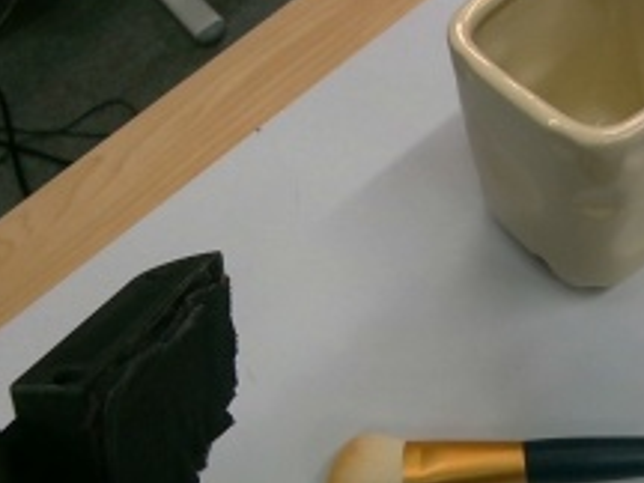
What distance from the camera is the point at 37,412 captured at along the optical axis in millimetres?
69

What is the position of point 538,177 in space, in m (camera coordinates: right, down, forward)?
(0.073, -0.022, 0.212)

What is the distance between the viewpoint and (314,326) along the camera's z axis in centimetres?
30.2

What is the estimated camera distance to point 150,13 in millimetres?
1616

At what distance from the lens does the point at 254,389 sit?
0.296m

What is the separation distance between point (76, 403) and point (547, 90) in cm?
25.2

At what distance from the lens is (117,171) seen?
0.427 m

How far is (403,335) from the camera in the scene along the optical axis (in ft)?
0.931

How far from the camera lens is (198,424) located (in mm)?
86

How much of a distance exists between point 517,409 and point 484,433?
16 mm

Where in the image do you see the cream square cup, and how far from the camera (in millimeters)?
[609,93], 278 millimeters

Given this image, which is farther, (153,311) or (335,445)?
(335,445)

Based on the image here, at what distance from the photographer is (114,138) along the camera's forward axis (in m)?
0.444

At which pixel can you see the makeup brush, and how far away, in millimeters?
(532, 460), 226 millimeters

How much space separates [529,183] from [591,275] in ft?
0.178

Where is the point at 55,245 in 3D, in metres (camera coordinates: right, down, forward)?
(-0.157, 0.003, 0.413)

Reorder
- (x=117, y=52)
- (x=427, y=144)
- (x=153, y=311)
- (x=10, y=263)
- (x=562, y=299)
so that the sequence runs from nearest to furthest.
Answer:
(x=153, y=311), (x=562, y=299), (x=427, y=144), (x=10, y=263), (x=117, y=52)

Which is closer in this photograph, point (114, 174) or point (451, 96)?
point (451, 96)

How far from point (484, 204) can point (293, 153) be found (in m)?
0.112
